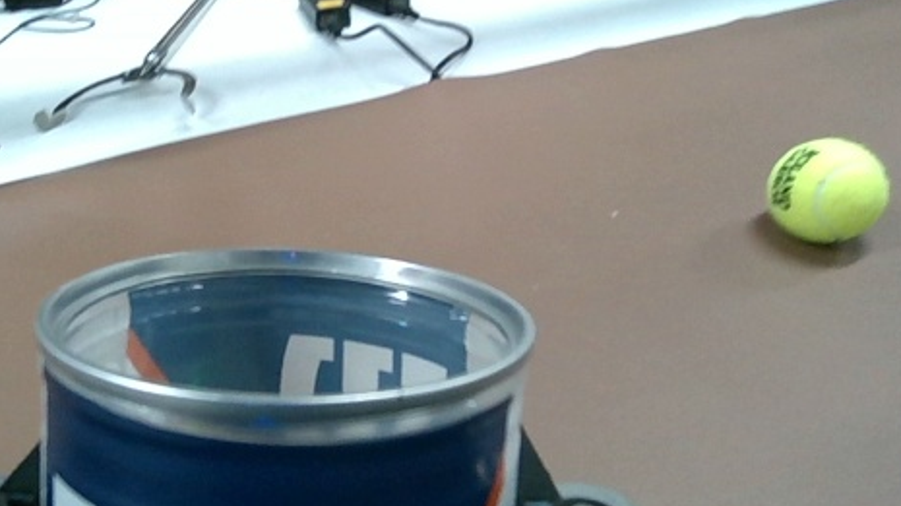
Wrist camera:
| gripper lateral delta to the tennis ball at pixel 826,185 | 12.3 inches to the right |
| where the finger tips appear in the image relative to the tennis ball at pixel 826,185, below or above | below |
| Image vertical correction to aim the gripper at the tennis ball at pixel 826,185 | up |
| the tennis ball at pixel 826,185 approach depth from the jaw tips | 12.1 inches |
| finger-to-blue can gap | 3.3 inches |
